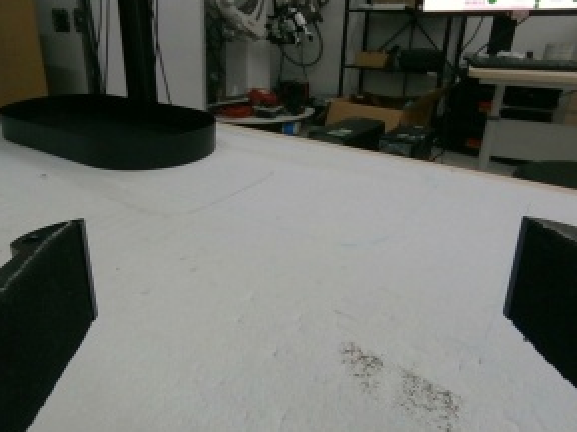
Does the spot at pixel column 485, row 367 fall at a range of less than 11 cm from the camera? nope
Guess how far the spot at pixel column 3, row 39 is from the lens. The spot at pixel column 3, row 39 has a depth from the camera of 164.9 cm.
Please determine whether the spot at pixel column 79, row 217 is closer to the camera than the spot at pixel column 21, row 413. nope
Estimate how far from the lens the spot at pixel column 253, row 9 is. In camera coordinates, the spot at pixel column 253, row 9 has a depth of 280.2 cm.
